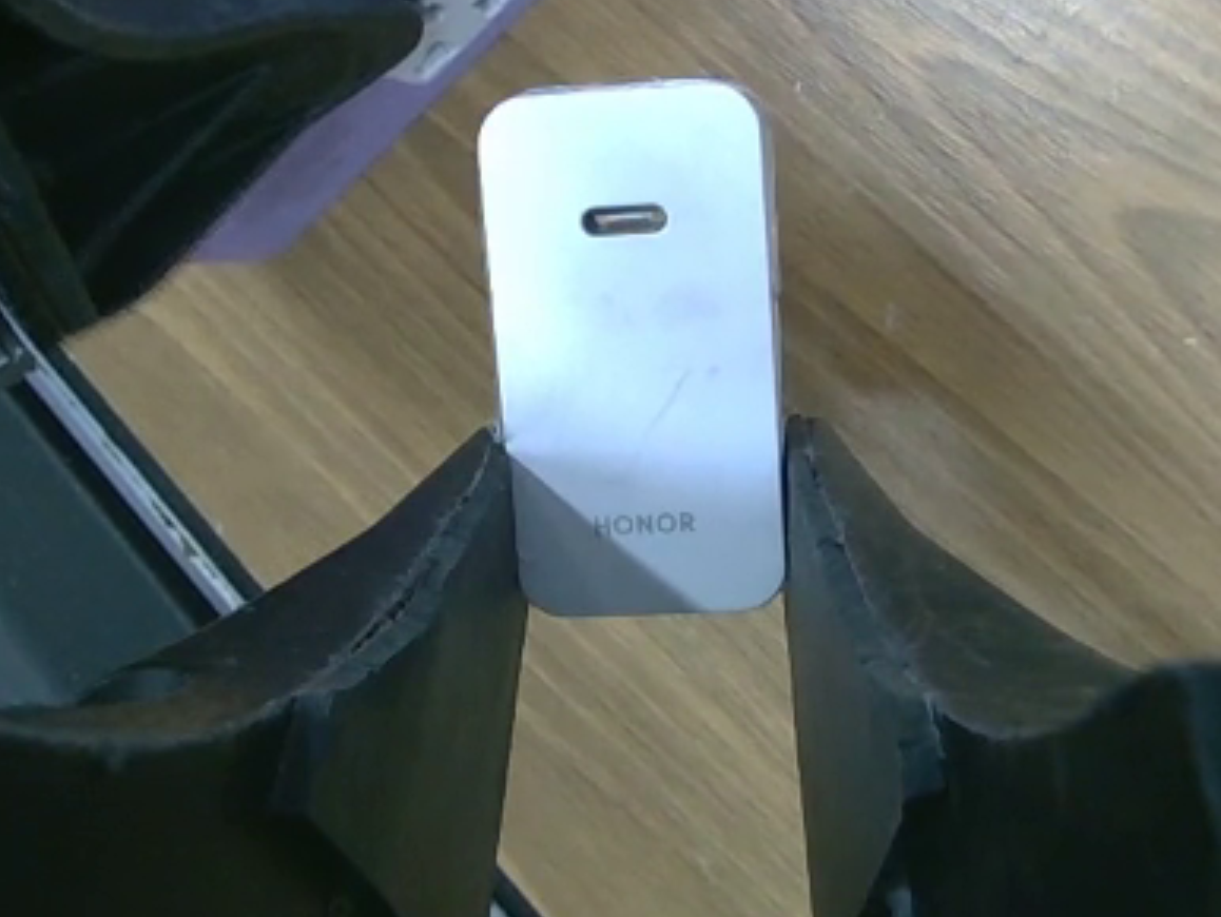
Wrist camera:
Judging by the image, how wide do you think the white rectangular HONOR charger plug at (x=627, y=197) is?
~2.9 cm

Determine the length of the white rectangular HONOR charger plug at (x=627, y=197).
~5.5 cm

